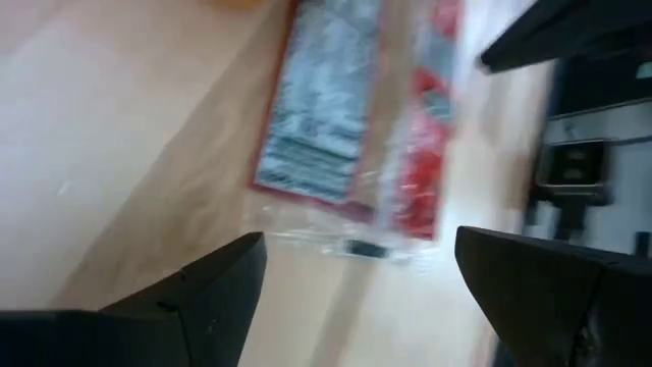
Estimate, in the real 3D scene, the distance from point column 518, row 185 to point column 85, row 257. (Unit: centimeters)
Close to 31.7 centimeters.
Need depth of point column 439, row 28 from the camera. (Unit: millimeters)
It's 228 millimeters away.
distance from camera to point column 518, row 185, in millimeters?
298 millimeters or so.
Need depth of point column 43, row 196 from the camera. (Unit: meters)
It's roughly 0.093 meters from the lens.
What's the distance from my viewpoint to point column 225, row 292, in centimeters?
It's about 8.0 centimeters away.
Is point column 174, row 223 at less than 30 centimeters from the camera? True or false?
true
